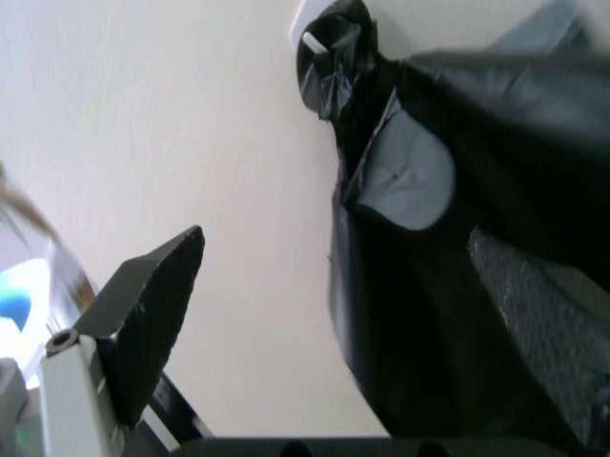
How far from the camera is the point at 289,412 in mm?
510

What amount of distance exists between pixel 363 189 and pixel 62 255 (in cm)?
71.0

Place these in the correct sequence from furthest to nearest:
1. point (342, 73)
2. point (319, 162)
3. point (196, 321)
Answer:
1. point (196, 321)
2. point (319, 162)
3. point (342, 73)

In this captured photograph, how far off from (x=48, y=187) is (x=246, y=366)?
47.2 centimetres

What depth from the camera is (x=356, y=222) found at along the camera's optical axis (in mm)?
260

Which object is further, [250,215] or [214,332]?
[214,332]

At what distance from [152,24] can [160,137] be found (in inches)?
4.22

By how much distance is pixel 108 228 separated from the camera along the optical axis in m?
0.56

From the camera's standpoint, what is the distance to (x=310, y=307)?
413mm

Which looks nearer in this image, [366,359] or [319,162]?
[366,359]

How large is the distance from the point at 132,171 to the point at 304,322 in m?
0.31

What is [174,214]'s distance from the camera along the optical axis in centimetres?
46.9

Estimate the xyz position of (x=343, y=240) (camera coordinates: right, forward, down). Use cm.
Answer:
(3.6, 26.5, 0.6)

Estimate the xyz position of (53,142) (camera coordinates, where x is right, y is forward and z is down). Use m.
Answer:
(-0.433, 0.541, -0.116)

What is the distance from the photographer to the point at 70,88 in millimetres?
471

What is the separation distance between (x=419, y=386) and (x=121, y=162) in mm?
471

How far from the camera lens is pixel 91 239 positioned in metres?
0.60

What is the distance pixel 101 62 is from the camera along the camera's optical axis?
424mm

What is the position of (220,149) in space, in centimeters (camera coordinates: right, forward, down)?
(-10.1, 38.9, -7.6)

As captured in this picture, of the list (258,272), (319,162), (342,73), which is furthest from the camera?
(258,272)

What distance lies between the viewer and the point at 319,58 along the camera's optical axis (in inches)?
9.53

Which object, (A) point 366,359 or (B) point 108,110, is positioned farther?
(B) point 108,110

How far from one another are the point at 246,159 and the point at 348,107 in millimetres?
165
